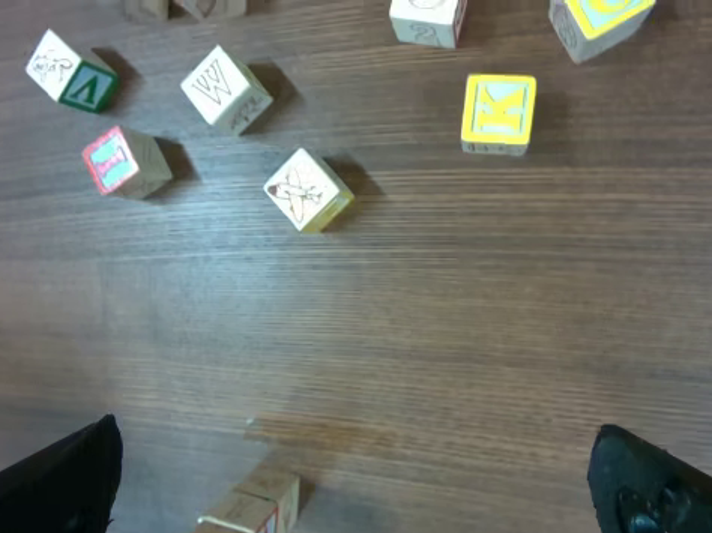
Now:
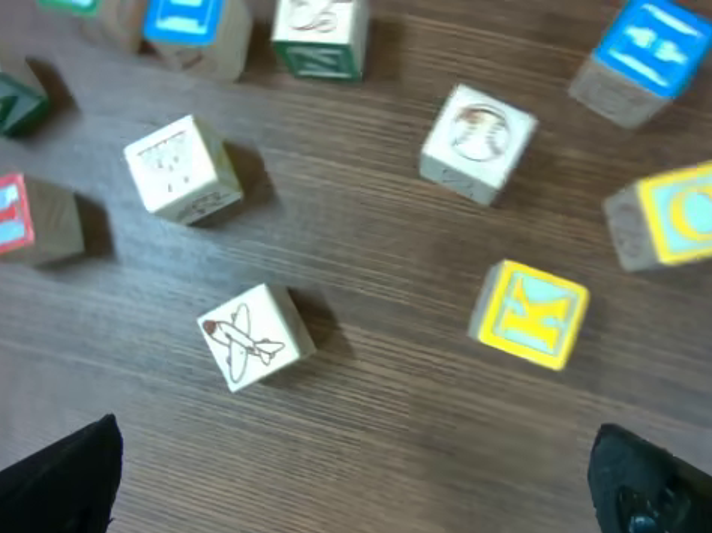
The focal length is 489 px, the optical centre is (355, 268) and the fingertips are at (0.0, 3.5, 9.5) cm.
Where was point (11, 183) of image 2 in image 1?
[113, 135]
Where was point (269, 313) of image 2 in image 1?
[310, 166]
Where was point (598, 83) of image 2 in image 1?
out of view
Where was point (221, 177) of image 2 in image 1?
[253, 85]
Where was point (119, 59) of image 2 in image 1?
[156, 28]
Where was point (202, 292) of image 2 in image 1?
[263, 180]
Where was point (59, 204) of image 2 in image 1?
[147, 145]
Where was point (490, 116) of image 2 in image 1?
out of view
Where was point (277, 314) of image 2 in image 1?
[316, 166]
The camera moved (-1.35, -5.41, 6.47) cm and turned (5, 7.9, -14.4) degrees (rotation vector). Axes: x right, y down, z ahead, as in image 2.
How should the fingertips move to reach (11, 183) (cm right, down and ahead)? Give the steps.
Same point in image 1: (113, 135)
Lens distortion: small
Corrected for the turn = (113, 135) rotated by (-5, -7.9, 14.4) degrees = (70, 104)
Disparity in y = 104 - 183 = -79 px
Pixels from centre = 104 - 268 = -164 px
Depth = (focal length * move down - pixels from centre * move ahead) / disparity = (489 * (-5.41) - (-164) * 6.47) / (-79) = (-2645.49 - (-1061.08)) / (-79) = -1584.41 / (-79) = 20.1 cm
Right of the camera ≈ -14.3 cm
Down from the camera ≈ -3.5 cm
Offset = (right, down, depth) - fingertips = (-14.3, -3.5, 20.1) - (0.0, 3.5, 9.5) = (-14.3, -7.0, 10.6) cm
Is that point where the fingertips would close? no
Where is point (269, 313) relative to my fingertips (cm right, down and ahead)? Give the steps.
Same point in image 1: (310, 166)
Lens distortion: small
Corrected for the turn = (310, 166) rotated by (-5, -7.9, 14.4) degrees = (264, 192)
Disparity in y = 192 - 313 = -121 px
Pixels from centre = 192 - 268 = -76 px
Depth = (focal length * move down - pixels from centre * move ahead) / disparity = (489 * (-5.41) - (-76) * 6.47) / (-121) = (-2645.49 - (-491.72)) / (-121) = -2153.77 / (-121) = 17.8 cm
Right of the camera = (x - centre x) * depth / focal length = (269 - 355) * 17.8 / 489 = -3.1 cm
Down from the camera = (y - centre y) * depth / focal length = (313 - 268) * 17.8 / 489 = 1.6 cm
Offset = (right, down, depth) - fingertips = (-3.1, 1.6, 17.8) - (0.0, 3.5, 9.5) = (-3.1, -1.9, 8.3) cm
Is that point where the fingertips would close? no
